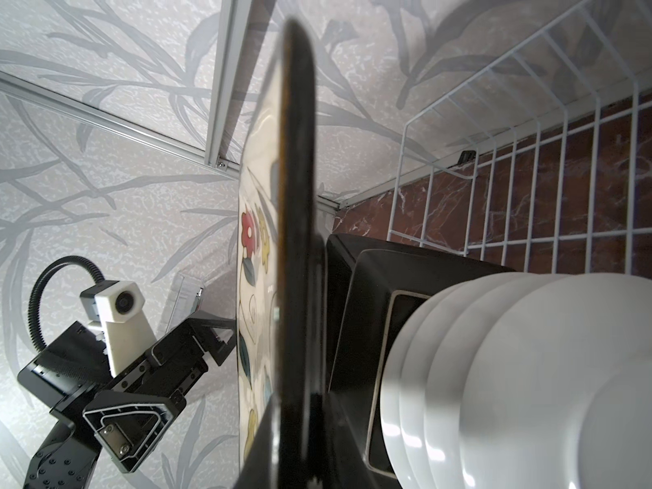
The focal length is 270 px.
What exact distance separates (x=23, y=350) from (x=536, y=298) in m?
0.908

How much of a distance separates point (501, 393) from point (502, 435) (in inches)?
0.80

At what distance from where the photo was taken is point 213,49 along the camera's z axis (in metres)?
0.399

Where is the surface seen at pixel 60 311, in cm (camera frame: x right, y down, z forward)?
(-62.3, 14.6, 58.3)

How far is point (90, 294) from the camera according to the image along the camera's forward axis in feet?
0.771

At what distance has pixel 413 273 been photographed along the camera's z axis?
0.258 metres

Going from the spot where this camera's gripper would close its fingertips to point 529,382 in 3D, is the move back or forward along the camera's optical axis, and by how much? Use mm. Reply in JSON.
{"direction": "forward", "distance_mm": 74}

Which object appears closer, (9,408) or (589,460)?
(589,460)

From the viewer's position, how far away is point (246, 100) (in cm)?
49.8

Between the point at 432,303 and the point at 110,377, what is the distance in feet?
1.131

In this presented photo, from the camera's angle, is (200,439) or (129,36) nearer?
(129,36)

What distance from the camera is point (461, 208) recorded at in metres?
0.450

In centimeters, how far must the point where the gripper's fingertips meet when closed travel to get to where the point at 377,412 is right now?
16.8

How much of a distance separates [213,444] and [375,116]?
0.846 m

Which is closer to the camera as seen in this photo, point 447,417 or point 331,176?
point 447,417

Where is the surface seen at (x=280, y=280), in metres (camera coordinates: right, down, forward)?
(-0.011, 0.008, 0.062)

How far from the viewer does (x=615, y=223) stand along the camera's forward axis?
289mm

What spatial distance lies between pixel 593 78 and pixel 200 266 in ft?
2.580

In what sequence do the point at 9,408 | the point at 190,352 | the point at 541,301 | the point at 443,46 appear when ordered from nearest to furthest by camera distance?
the point at 541,301
the point at 190,352
the point at 443,46
the point at 9,408

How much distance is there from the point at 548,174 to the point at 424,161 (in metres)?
0.226

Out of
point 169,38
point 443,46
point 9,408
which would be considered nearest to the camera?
point 443,46

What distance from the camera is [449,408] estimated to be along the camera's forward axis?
185 mm

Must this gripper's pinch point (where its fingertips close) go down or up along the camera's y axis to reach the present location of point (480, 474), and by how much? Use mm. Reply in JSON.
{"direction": "down", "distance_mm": 70}

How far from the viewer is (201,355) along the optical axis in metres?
0.314

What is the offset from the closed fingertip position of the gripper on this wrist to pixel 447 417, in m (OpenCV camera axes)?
(0.088, 0.053, 0.092)

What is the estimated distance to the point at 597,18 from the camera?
0.284m

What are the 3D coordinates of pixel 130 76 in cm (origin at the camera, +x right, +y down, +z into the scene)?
(-37.0, -29.7, 48.7)
